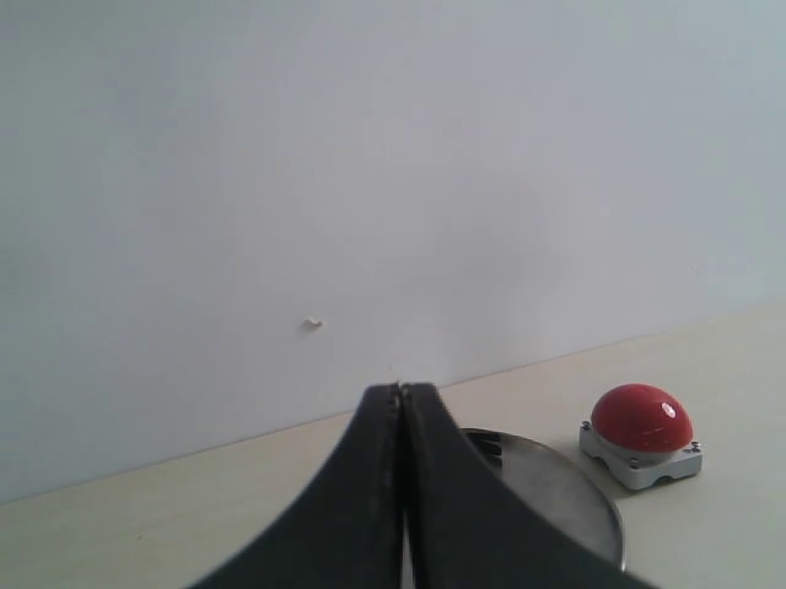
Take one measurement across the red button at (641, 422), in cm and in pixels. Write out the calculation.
Actual span: about 6.4 cm
Edges: (641, 384), (641, 450)
Apparent span = 450 - 384 = 66 px
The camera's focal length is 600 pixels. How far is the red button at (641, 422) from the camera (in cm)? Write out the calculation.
Distance from the camera = focal length * actual span / apparent span = 600 * 6.4 / 66 = 58.2 cm
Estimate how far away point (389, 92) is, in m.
0.627
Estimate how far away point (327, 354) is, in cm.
69.6
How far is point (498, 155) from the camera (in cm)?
69.0
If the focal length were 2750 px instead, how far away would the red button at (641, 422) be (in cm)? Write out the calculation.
Distance from the camera = focal length * actual span / apparent span = 2750 * 6.4 / 66 = 266.7 cm
